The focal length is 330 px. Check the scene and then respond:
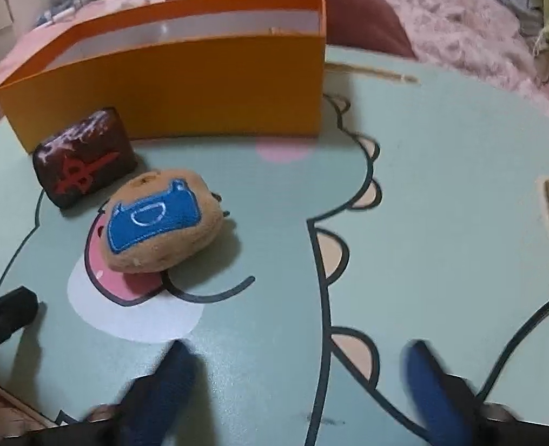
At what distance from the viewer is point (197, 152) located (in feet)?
0.64

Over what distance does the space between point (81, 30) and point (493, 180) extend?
375mm

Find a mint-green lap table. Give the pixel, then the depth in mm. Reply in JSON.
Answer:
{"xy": [461, 212], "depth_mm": 159}

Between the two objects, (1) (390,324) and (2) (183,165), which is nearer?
(1) (390,324)

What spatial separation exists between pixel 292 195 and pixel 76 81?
0.506 feet

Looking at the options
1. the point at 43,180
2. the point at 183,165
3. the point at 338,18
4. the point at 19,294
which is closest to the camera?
the point at 19,294

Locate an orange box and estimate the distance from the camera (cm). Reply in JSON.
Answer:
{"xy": [170, 88], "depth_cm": 17.5}

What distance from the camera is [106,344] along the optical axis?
122 millimetres

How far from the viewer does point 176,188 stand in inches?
5.25

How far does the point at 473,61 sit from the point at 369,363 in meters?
0.54

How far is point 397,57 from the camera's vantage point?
286 mm

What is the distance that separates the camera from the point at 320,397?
0.11 m

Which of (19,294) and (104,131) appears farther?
(104,131)

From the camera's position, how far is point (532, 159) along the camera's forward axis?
0.19 m

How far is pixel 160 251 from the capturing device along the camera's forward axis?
124mm

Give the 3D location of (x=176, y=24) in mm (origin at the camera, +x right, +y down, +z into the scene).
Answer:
(-90, -179, 252)

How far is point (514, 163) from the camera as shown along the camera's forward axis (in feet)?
0.61

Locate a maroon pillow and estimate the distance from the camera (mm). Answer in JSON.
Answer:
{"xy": [353, 7], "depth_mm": 285}

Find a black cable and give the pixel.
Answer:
[535,318]

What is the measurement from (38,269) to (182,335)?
0.10 m

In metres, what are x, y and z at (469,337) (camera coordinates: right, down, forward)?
(0.082, 0.047, 0.117)
